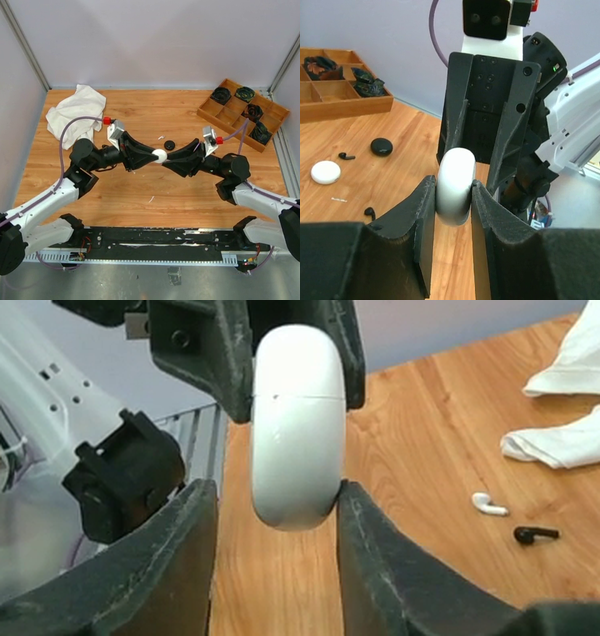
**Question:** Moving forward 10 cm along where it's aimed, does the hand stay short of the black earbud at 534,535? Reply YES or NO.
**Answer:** YES.

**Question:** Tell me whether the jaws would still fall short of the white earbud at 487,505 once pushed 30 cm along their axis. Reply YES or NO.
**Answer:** NO.

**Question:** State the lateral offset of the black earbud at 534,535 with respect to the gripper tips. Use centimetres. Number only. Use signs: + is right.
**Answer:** 18.3

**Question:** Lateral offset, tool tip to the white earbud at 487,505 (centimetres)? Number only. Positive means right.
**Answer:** 16.0

